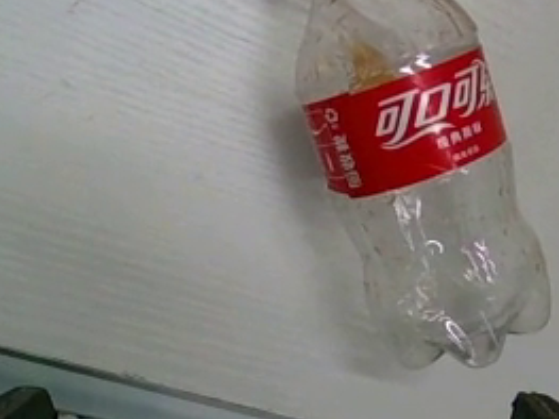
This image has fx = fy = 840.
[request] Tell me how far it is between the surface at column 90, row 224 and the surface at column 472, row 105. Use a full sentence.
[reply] As the crow flies, the surface at column 90, row 224 to the surface at column 472, row 105 is 13.1 cm.
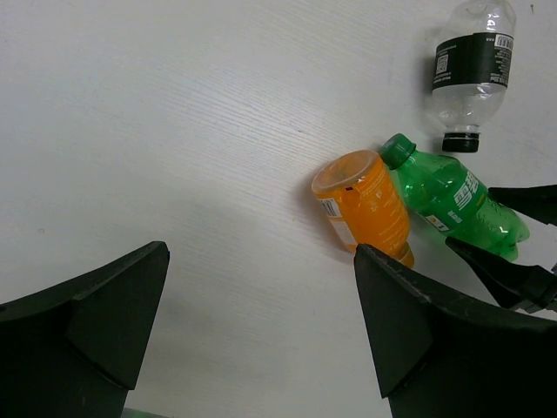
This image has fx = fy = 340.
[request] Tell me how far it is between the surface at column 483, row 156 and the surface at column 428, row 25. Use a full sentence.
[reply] As the crow flies, the surface at column 483, row 156 to the surface at column 428, row 25 is 14.9 cm.
